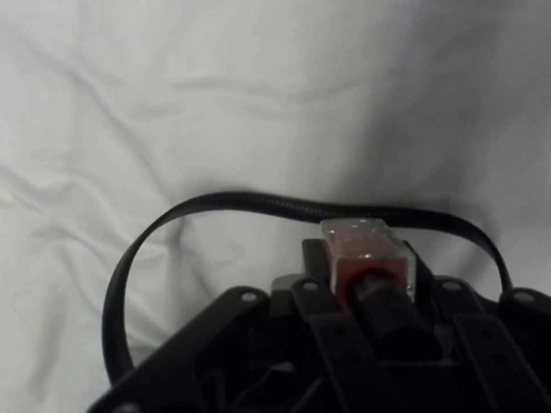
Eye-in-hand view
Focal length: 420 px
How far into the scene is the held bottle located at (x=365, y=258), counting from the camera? 5.2 in
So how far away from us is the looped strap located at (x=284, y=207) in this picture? 11.1 in
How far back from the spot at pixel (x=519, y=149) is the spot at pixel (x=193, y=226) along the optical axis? 1.6 in
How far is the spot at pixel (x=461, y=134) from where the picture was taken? 10.2 in
